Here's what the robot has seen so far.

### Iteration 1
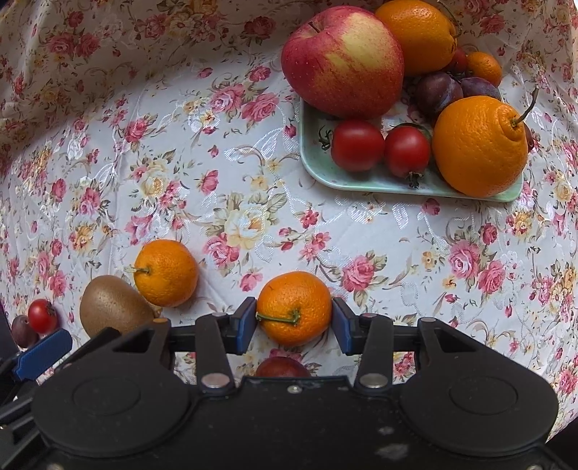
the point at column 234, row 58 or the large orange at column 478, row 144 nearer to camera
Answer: Should be the large orange at column 478, row 144.
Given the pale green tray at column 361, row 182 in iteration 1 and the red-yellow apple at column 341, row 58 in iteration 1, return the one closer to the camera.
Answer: The red-yellow apple is nearer.

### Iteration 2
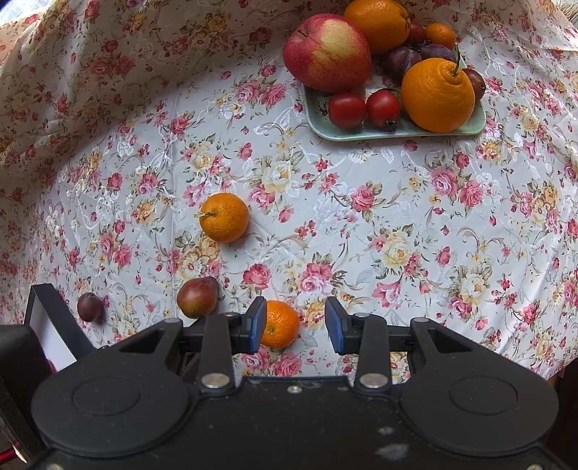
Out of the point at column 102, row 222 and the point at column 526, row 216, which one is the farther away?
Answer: The point at column 102, row 222, I'd say.
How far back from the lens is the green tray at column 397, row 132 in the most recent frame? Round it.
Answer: Somewhere near 9 inches.

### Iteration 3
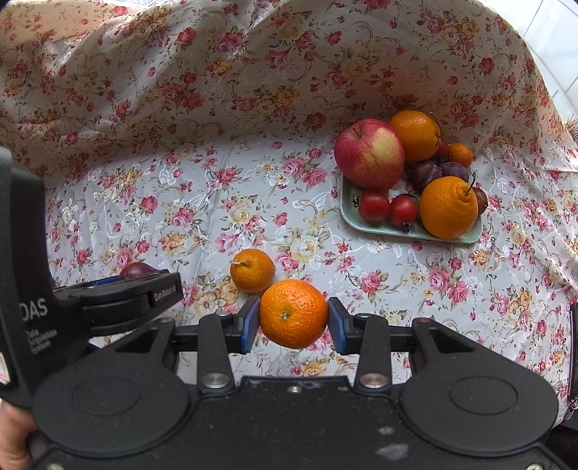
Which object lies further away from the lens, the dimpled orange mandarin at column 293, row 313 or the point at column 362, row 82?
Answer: The point at column 362, row 82, by depth.
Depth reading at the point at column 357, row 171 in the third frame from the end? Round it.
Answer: I'd estimate 6 inches.
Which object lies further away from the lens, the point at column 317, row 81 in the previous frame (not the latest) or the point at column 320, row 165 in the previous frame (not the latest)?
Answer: The point at column 320, row 165 in the previous frame (not the latest) sits farther back.
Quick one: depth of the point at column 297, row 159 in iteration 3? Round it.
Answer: Roughly 13 inches.
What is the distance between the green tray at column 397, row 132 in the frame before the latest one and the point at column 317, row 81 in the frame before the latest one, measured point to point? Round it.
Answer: 3 inches or so.
